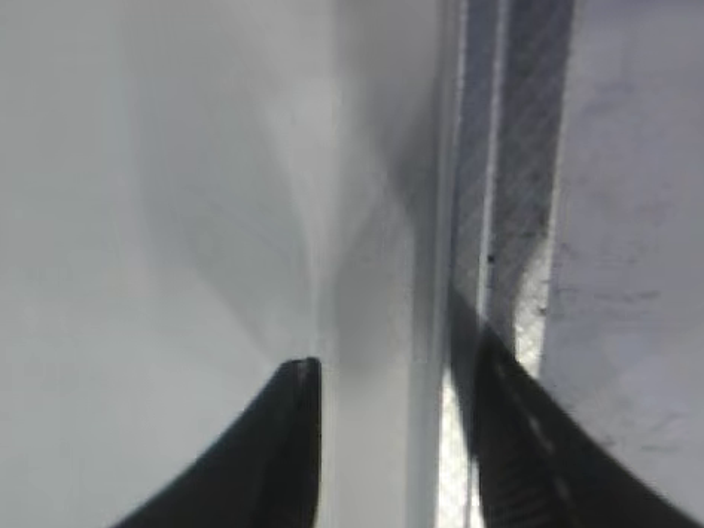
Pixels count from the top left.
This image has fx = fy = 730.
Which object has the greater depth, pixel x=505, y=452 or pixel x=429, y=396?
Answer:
Pixel x=429, y=396.
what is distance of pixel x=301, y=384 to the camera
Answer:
106 millimeters.
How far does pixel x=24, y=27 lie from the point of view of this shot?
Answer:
104 millimeters.
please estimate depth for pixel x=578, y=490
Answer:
80 millimeters.
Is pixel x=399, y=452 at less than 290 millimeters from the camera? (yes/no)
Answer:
Yes.
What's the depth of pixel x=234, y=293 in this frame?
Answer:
124 millimeters.
